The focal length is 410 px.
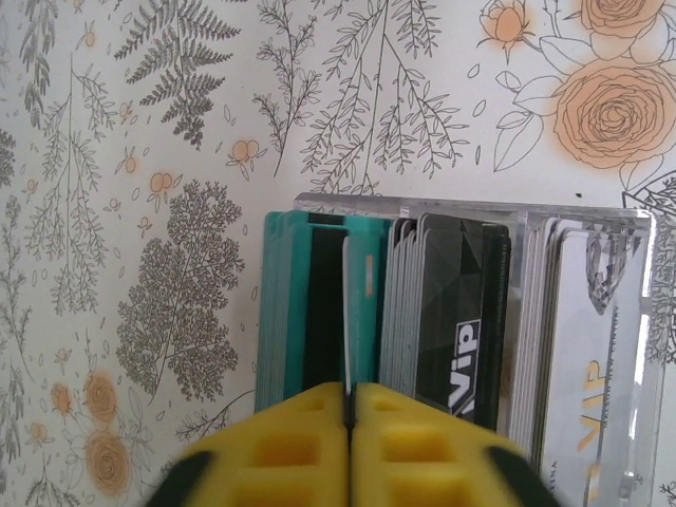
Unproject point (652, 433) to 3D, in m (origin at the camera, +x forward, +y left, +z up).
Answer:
(0.145, -0.111, -0.064)

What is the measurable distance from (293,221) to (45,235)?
24.6 centimetres

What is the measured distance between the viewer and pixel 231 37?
0.215 meters

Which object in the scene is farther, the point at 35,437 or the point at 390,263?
the point at 35,437

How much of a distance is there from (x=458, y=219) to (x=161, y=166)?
0.605 ft

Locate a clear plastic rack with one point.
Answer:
(475, 204)

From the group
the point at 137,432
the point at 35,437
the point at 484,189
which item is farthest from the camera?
the point at 35,437

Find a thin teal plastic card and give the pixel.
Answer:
(345,306)

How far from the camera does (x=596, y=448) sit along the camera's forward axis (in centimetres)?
12.3

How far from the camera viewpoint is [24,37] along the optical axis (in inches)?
11.14

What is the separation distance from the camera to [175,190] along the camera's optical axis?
9.12 inches

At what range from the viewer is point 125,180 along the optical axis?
0.247m

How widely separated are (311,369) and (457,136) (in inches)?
4.42

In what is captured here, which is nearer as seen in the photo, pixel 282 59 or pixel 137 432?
pixel 282 59

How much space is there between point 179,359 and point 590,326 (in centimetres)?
20.5

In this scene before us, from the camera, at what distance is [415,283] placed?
0.369ft

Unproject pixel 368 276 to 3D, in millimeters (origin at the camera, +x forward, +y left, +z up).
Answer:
(122, -8, -6)

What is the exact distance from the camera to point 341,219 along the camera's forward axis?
0.410 ft

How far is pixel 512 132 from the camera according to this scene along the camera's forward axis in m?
0.163
